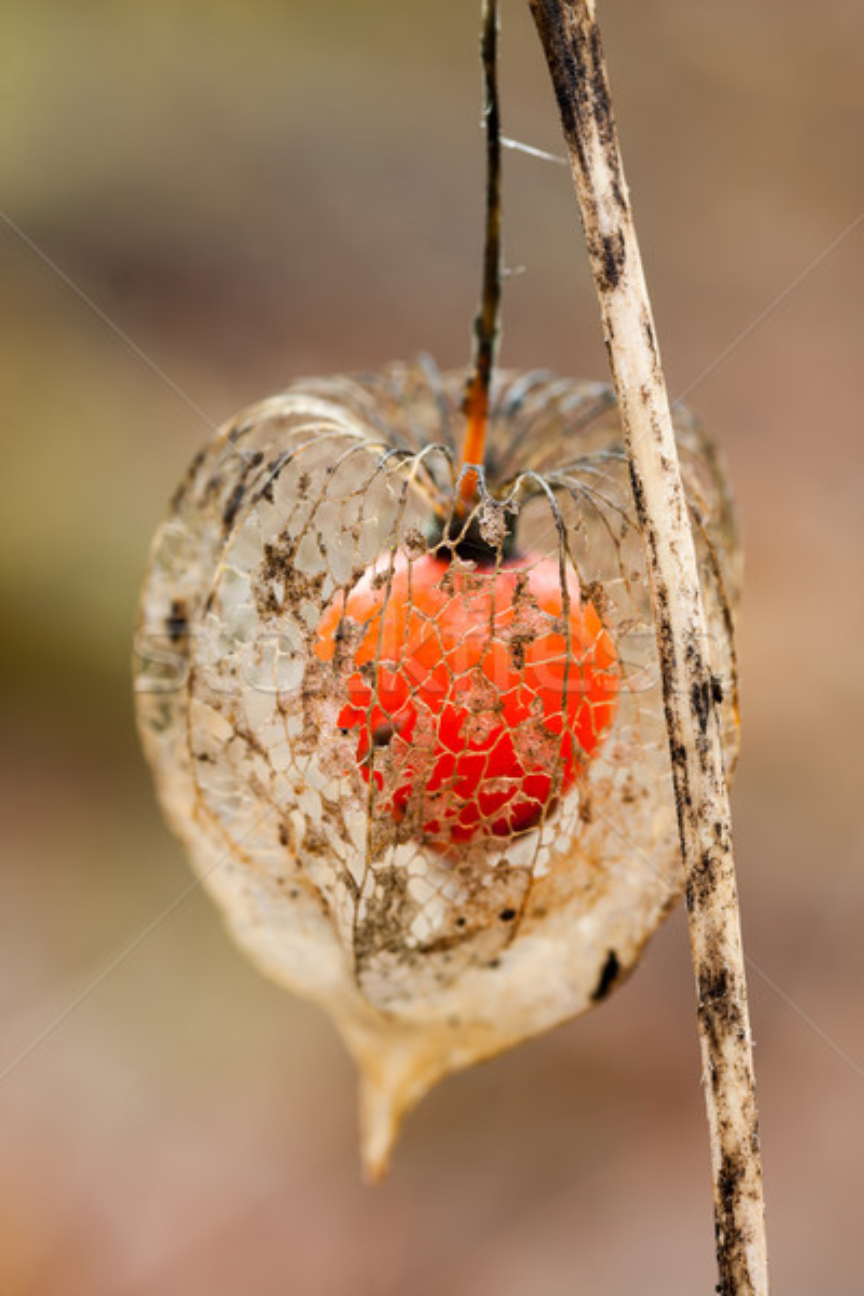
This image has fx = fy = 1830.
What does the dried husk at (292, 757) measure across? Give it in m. It's about 0.035 metres across.
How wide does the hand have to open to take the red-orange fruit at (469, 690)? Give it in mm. Maybe 16 millimetres.
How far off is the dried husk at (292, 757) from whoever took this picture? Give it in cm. Around 10.0 centimetres.
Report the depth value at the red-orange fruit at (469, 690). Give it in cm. About 9.7 centimetres.
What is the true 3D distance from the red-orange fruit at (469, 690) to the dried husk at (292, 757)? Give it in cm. About 1.1 centimetres apart.
